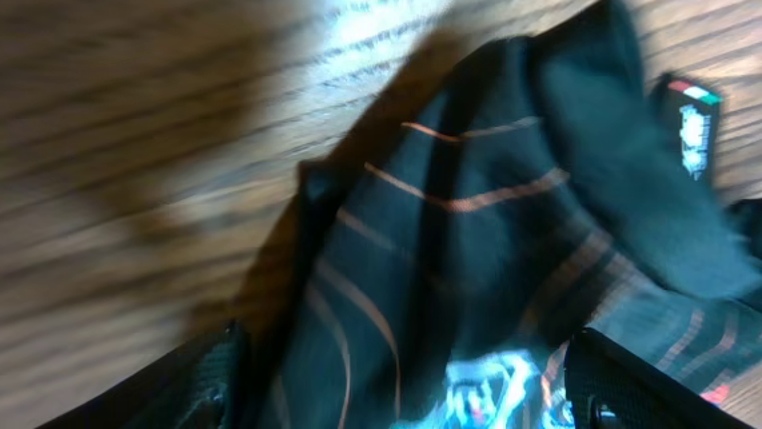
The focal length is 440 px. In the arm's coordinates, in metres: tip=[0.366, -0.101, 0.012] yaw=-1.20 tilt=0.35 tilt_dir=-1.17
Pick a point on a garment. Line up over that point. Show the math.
Garment: at (530, 227)
Where the gripper would land: (396, 322)
Error right in the image ~ 0.035 m
Error up in the image ~ 0.018 m
Image right, in the arm's axes = (cos(yaw), sin(yaw)) = (cos(-1.20), sin(-1.20)) = (0.362, -0.932)
Image up, in the arm's axes = (-sin(yaw), cos(yaw)) = (0.932, 0.362)
Move = error right * image right + error up * image up = 0.035 * (0.362, -0.932) + 0.018 * (0.932, 0.362) = (0.029, -0.026) m
Target = tip + move = (0.366, -0.101) + (0.029, -0.026) = (0.395, -0.127) m
Distance to move = sqrt(0.029**2 + (-0.026)**2) = 0.039 m
Lined up before the move (within 0.02 m)? 0.039 >= 0.02, so no
